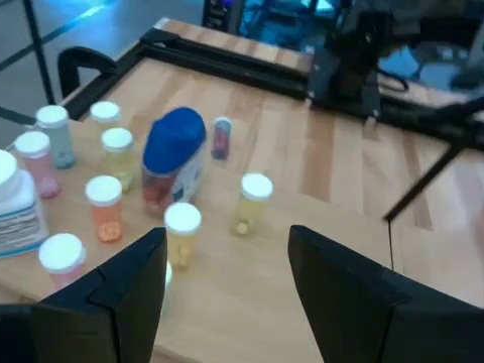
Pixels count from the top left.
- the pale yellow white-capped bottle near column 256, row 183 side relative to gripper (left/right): Right
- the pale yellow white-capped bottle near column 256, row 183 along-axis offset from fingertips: 15.9 centimetres
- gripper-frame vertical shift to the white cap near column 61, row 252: Down 5.6 centimetres
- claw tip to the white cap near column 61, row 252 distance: 14.0 centimetres
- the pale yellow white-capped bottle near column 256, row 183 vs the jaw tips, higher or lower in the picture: Higher
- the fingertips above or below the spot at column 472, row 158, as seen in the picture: Below
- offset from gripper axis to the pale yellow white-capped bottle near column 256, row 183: Right 3.8 centimetres and down 3.6 centimetres
